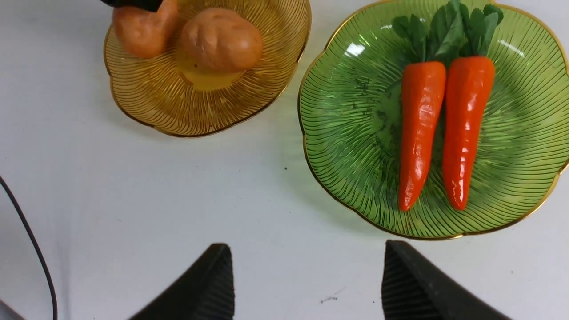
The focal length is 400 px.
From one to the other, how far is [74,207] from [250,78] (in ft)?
0.85

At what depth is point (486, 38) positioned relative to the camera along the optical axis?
382 millimetres

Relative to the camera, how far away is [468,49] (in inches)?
15.30

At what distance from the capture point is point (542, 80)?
376 millimetres

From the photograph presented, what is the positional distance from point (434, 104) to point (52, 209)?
17.73 inches

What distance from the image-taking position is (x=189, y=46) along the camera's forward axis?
439mm

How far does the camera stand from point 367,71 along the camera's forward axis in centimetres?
43.7

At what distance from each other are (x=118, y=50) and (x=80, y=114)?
10.0 centimetres

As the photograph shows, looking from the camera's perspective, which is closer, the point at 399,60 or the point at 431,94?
the point at 431,94

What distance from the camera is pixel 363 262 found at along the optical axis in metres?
0.39

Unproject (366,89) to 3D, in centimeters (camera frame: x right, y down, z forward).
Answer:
(7.9, -8.4, 43.5)

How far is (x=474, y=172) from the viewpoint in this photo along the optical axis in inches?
15.33

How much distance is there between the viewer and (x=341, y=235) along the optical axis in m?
0.40

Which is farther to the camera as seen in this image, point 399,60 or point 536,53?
point 399,60

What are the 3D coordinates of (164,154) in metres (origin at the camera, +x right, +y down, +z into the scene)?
(-0.150, -0.016, 0.471)

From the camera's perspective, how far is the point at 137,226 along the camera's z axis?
1.489ft

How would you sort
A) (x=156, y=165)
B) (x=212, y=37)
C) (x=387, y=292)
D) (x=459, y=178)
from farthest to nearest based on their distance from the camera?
(x=156, y=165) > (x=212, y=37) > (x=459, y=178) > (x=387, y=292)

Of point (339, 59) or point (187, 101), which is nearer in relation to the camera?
point (339, 59)

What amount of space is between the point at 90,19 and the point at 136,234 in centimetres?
31.8

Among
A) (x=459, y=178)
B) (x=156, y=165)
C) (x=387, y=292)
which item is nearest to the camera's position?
(x=387, y=292)

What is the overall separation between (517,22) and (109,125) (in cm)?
46.2

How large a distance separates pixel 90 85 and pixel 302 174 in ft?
1.03

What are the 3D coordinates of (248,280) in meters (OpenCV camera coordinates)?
(-0.045, 0.115, 0.408)
